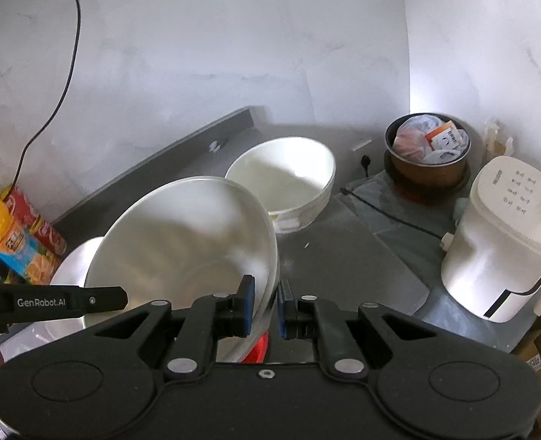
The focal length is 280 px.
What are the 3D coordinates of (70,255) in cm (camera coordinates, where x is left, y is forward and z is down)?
(39.2, 45.1, 7.2)

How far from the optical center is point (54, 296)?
4.73 inches

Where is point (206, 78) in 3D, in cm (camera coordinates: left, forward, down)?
(13.4, 53.0, -29.6)

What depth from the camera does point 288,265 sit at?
37.2 cm

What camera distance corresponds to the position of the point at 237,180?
16.35 inches

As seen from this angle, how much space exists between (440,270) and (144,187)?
695 mm

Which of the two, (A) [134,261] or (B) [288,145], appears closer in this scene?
(A) [134,261]

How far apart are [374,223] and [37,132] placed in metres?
0.801

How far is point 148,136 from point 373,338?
59.7cm

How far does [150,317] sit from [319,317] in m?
0.052

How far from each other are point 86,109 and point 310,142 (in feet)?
1.439

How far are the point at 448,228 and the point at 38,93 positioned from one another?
95.5cm

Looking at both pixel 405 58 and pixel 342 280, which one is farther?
pixel 405 58

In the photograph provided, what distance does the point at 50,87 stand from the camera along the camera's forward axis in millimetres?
373

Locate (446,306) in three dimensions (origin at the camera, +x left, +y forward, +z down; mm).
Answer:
(-380, 503, 188)

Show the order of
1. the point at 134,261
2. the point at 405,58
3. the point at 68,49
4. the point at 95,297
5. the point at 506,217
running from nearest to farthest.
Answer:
the point at 95,297 < the point at 134,261 < the point at 506,217 < the point at 68,49 < the point at 405,58

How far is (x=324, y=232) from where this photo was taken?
0.393 m

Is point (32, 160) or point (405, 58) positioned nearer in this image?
point (32, 160)

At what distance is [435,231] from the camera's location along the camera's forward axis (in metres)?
0.604

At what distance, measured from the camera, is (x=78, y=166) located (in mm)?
502

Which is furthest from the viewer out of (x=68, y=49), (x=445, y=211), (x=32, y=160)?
(x=445, y=211)

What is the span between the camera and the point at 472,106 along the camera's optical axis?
609 millimetres

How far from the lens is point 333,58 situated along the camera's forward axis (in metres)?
0.626
